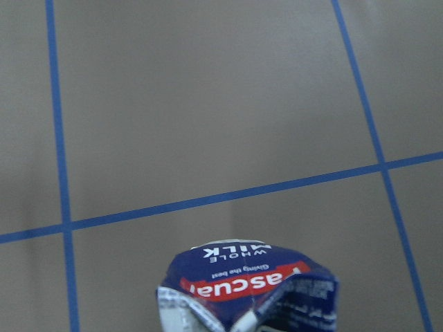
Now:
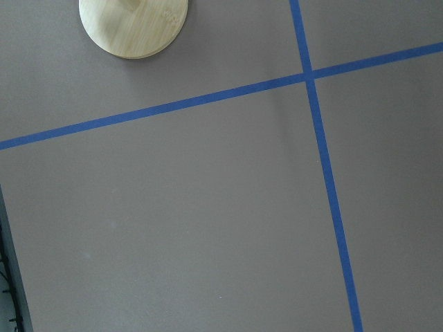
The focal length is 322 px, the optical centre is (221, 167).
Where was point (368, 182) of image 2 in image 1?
out of view
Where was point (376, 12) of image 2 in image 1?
[134, 170]
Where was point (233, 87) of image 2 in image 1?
out of view
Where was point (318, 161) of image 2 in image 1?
[68, 317]
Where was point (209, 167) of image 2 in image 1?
out of view
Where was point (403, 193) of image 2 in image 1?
out of view
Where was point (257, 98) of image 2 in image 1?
[11, 248]
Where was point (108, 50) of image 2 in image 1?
out of view
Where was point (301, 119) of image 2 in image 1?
[54, 271]
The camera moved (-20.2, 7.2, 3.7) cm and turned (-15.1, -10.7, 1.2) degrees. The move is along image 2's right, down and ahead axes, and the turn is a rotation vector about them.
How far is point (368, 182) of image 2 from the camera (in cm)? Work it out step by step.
Same point in image 1: out of view, so can't triangulate
Depth by eye ~ 36.1 cm
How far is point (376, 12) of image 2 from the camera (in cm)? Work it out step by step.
Same point in image 1: (134, 170)
Lens distortion: small
Without the rotation = (134, 170) rotated by (15.1, 10.7, -1.2) degrees = (194, 86)
Disparity in x = 194 - 376 = -182 px
Pixels from centre = 194 - 221 = -27 px
Depth = (focal length * move right - pixels from centre * move ahead) / disparity = (322 * (-20.2) - (-27) * 3.7) / (-182) = (-6504.4 - (-99.9)) / (-182) = -6404.5 / (-182) = 35.2 cm
